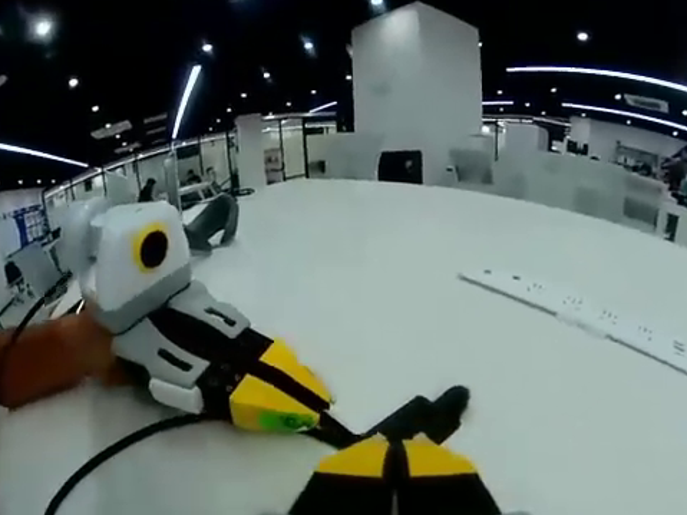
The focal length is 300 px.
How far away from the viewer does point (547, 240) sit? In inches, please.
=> 17.1
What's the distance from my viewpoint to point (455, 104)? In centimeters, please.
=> 266.0
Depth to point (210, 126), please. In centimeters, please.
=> 569.9
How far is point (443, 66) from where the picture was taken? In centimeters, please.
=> 244.4
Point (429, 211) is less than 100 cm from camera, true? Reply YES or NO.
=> YES.
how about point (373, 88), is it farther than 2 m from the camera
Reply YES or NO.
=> YES.
